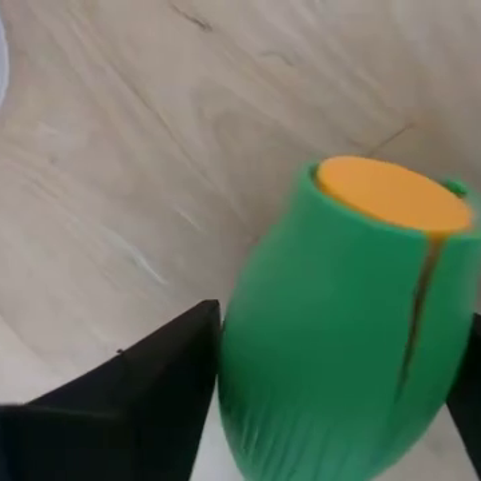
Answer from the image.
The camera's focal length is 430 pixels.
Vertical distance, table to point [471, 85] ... 0.0 cm.
